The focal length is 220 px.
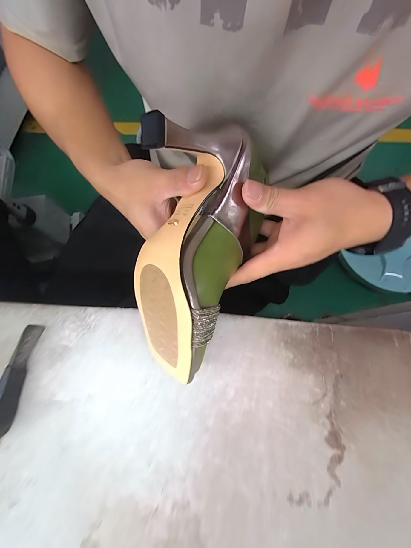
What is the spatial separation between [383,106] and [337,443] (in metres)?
0.281

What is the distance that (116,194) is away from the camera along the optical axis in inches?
9.00

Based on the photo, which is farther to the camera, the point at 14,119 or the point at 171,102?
the point at 14,119

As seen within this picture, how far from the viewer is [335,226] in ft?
0.601

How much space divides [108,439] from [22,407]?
92 millimetres

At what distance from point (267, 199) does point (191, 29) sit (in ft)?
0.418

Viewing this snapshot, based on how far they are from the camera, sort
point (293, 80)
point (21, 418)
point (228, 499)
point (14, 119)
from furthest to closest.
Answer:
1. point (14, 119)
2. point (21, 418)
3. point (228, 499)
4. point (293, 80)

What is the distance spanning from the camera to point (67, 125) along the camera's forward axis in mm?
249

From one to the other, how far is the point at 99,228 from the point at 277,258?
15.03 inches

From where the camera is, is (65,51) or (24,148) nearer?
(65,51)

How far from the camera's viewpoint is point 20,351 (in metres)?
0.215

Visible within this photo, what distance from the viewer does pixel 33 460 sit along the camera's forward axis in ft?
0.659

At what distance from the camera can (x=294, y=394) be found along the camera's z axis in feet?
0.686

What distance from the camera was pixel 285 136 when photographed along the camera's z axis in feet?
0.674

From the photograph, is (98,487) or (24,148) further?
(24,148)

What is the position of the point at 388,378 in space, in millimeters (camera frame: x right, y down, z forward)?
(176, 101, 211)

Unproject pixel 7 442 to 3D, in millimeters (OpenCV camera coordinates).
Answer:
(-186, 158, 207)

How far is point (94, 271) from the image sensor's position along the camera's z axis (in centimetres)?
44.5

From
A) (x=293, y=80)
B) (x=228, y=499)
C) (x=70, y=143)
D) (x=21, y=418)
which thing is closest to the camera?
(x=293, y=80)

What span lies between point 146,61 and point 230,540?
40.9 cm

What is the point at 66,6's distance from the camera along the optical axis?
224mm

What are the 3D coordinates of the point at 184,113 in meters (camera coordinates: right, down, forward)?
(-0.020, -0.150, 0.205)

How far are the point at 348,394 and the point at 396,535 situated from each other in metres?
0.101
